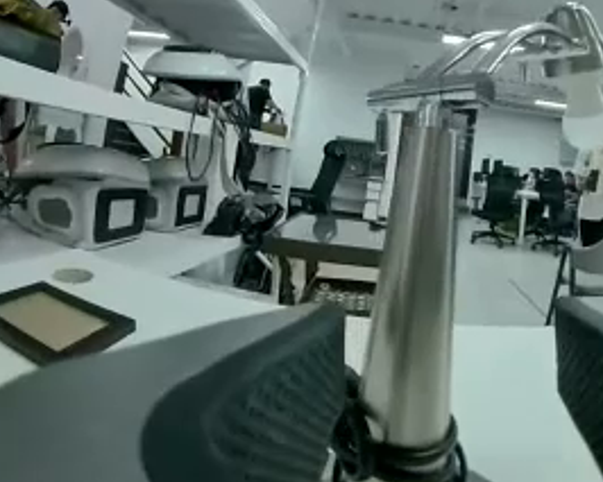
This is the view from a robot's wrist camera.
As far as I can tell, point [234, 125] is 1.16 meters from the camera.
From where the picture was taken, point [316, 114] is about 4.89 meters away.
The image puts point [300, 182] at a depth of 5.17 meters.
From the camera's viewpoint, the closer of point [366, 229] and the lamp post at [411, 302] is the lamp post at [411, 302].
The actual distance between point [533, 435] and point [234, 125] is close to 1.14 meters.
